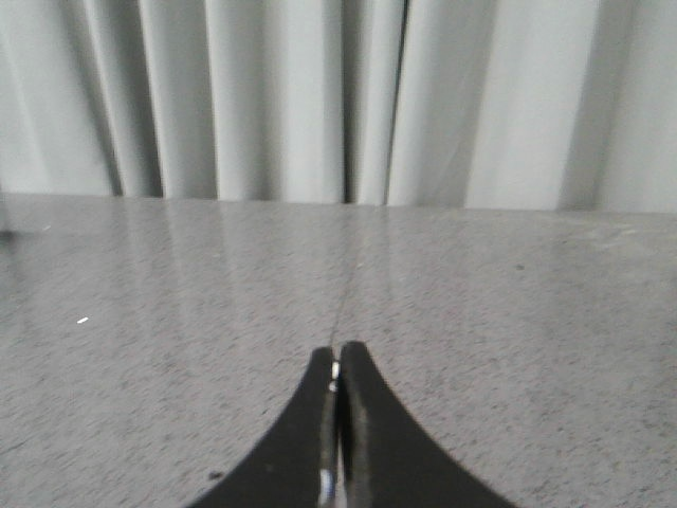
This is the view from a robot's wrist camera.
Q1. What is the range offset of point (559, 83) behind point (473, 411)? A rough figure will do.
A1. 29 cm

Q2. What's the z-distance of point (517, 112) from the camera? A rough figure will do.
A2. 65 cm

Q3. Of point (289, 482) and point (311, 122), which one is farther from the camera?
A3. Point (311, 122)

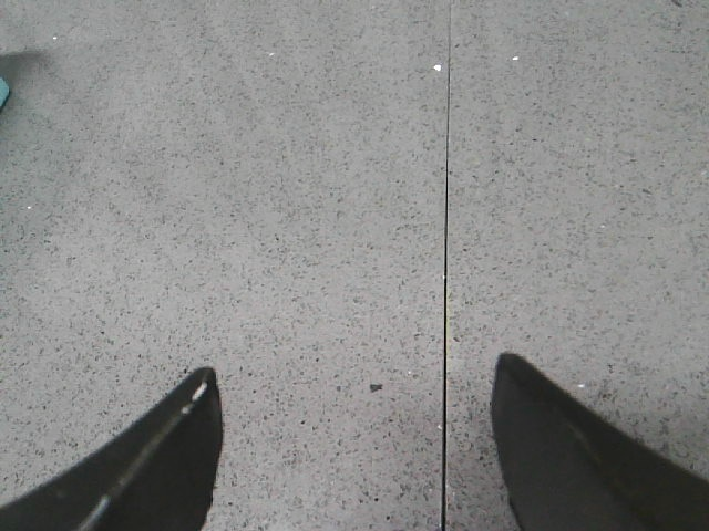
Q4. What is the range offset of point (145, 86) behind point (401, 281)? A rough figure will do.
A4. 15 cm

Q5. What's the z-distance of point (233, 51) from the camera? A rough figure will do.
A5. 50 cm

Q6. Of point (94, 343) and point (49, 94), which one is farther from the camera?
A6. Point (49, 94)

